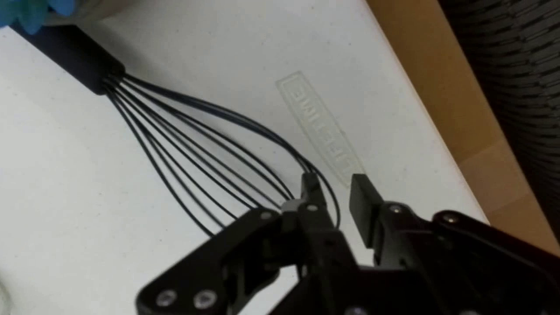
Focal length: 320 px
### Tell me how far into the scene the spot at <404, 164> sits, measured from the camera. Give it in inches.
7.7 in

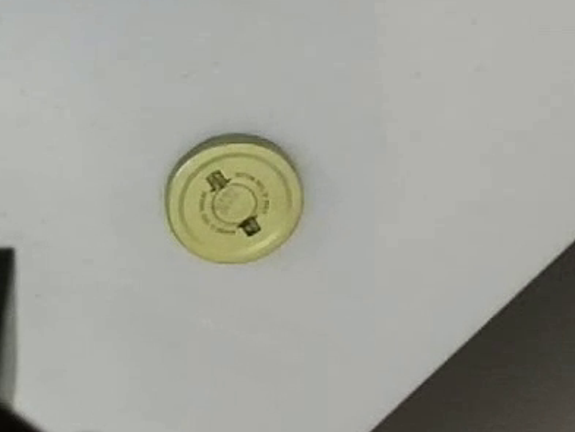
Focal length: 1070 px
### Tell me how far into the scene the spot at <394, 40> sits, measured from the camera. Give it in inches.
20.0 in

